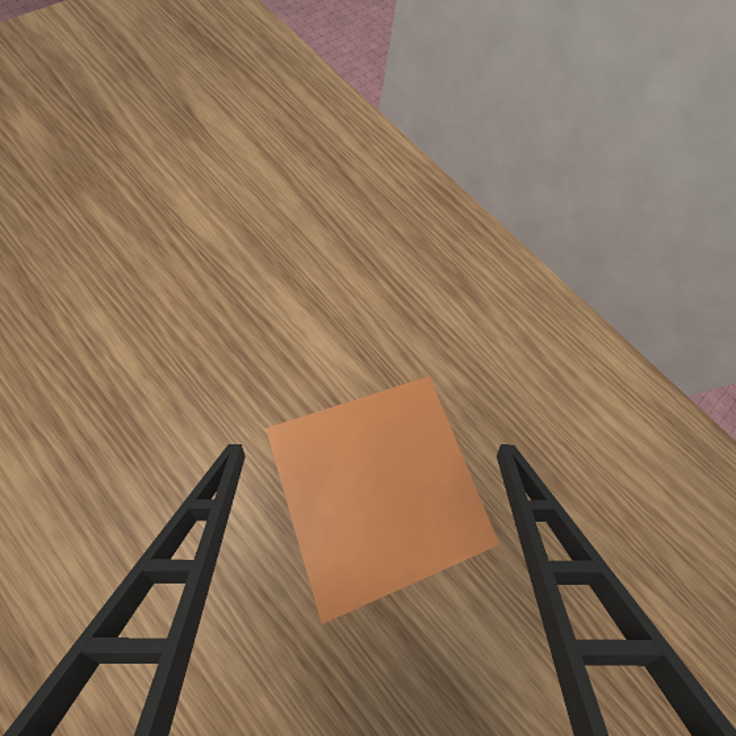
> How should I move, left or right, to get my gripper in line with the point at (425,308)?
Right
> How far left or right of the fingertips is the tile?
0.5 centimeters to the right
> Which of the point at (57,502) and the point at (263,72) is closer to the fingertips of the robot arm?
The point at (57,502)
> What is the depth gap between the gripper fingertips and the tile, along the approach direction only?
~4.0 centimeters
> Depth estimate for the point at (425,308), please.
~28.3 centimeters
